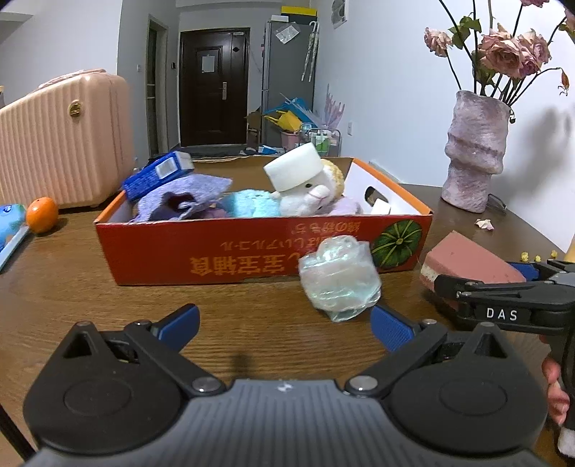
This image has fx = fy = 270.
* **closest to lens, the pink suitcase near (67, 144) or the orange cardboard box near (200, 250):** the orange cardboard box
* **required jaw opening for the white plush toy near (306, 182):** 6.7 cm
